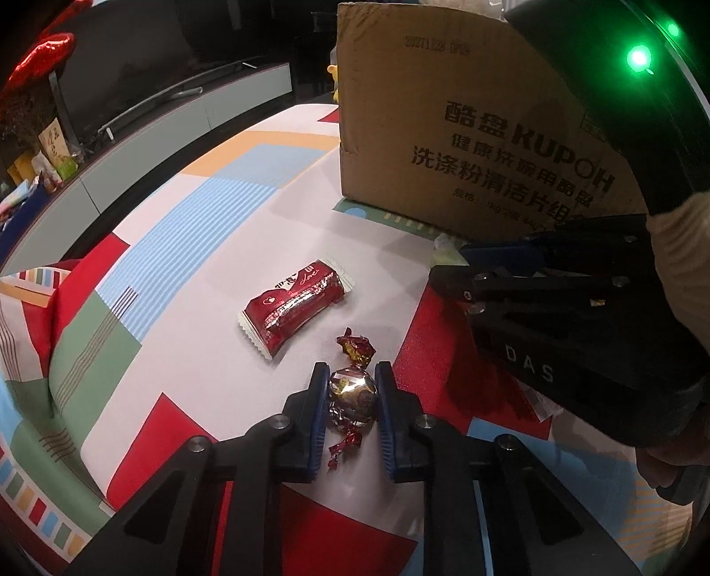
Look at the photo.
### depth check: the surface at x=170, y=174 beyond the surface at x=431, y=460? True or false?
True

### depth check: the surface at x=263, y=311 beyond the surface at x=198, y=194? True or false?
False

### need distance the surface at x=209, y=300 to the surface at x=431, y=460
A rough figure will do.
152 mm

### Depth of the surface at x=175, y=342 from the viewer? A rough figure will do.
136 mm

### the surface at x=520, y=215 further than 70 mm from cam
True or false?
True

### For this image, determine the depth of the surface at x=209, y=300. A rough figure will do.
155 mm

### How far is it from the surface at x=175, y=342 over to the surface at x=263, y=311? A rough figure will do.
66 mm

